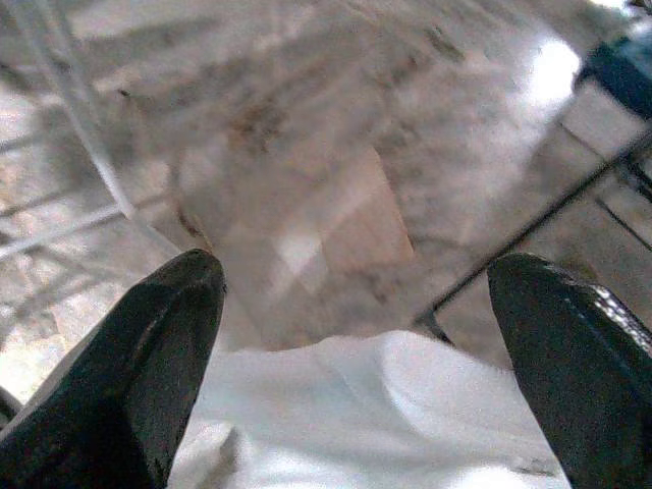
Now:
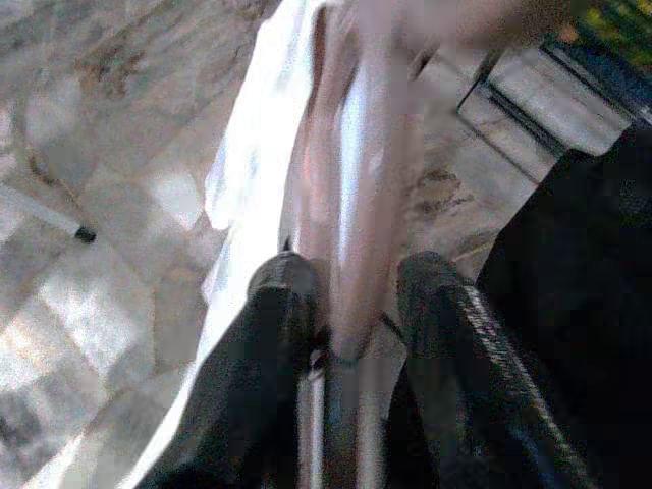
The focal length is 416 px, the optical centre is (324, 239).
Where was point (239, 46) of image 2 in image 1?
[373, 114]
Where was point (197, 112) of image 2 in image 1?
[329, 176]
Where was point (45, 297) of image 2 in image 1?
hidden
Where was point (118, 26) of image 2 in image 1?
[264, 90]
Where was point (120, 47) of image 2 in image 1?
[265, 109]
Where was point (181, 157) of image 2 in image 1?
[311, 219]
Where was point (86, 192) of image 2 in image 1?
[221, 242]
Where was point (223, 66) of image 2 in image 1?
[357, 133]
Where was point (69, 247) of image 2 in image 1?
hidden
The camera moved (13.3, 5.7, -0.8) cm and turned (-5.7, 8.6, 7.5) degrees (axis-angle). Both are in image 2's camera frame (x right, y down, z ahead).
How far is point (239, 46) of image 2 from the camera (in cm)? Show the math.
Same point in image 1: (373, 114)
Lens distortion: small
Without the rotation = (373, 114) rotated by (5.7, -8.6, -7.5) degrees = (291, 66)
Shift in x = 291 − 239 = 52 px
Pixels from centre = 291 − 324 = -33 px
Depth = (focal length × move right − pixels from centre × move ahead) / shift = (416 × 13.3 − (-33) × (-0.8)) / 52 = (5532.8 − 26.4) / 52 = 5506.4 / 52 = 105.9 cm
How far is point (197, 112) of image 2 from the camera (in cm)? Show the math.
Same point in image 1: (329, 176)
Lens distortion: small
Without the rotation = (329, 176) rotated by (5.7, -8.6, -7.5) degrees = (254, 136)
Shift in x = 254 − 197 = 57 px
Pixels from centre = 254 − 324 = -70 px
Depth = (focal length × move right − pixels from centre × move ahead) / shift = (416 × 13.3 − (-70) × (-0.8)) / 57 = (5532.8 − 56) / 57 = 5476.8 / 57 = 96.1 cm
